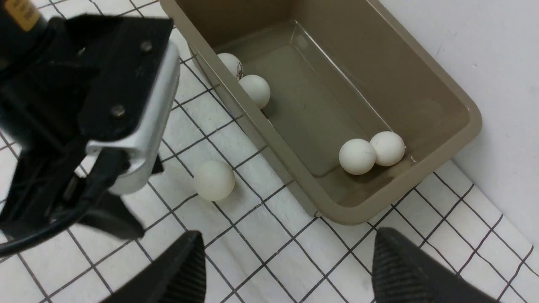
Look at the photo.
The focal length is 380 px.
(1) Depth reading at the plain ball at pixel [356, 154]?
A) 0.131 m
B) 0.410 m
C) 0.280 m
D) 0.192 m
Solution: B
(2) Tell me how wide the plain ball at pixel [356, 154] is.
A) 0.039 m
B) 0.080 m
Solution: A
